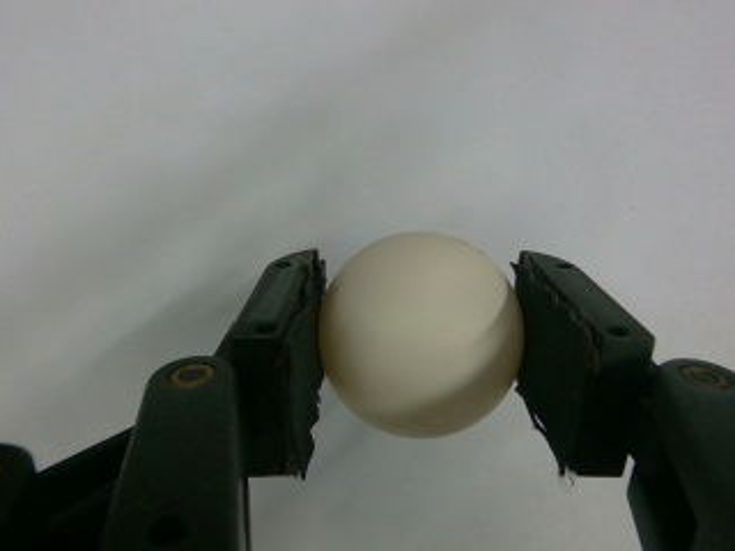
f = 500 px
Relative to the camera, the spot at (102, 396) sits at a depth of 14.9 cm.
Relative to the camera, the ball located at (421, 334) sits at a depth of 7.6 cm.
Relative to the camera, the spot at (233, 92) sits at a depth of 16.9 cm.
